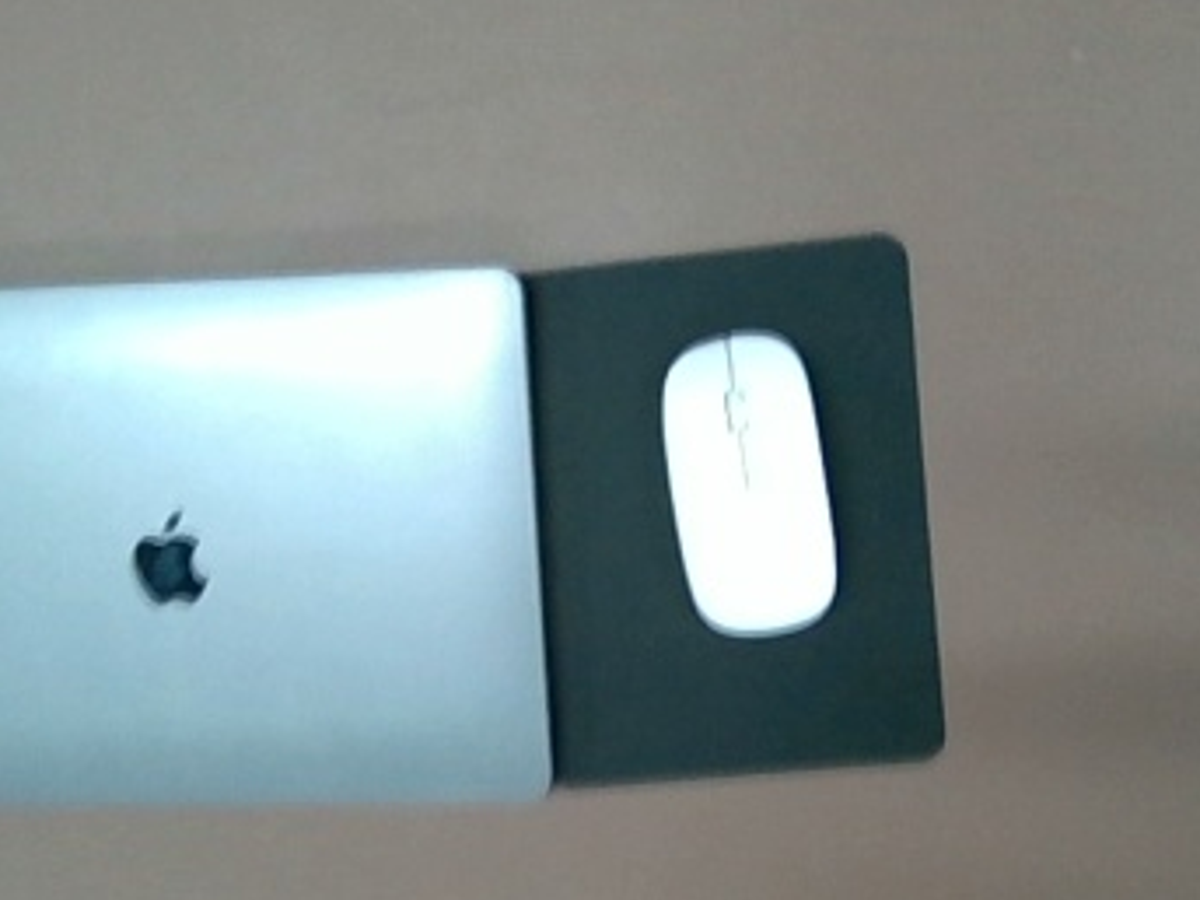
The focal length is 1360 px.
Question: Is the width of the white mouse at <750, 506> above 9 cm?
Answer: no

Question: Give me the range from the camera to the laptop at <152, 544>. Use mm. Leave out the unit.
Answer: 541

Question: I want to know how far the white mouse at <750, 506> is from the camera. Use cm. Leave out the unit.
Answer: 52.0

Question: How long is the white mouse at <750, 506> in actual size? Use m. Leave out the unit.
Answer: 0.117

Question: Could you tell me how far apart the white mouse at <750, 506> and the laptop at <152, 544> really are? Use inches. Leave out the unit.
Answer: 9.5

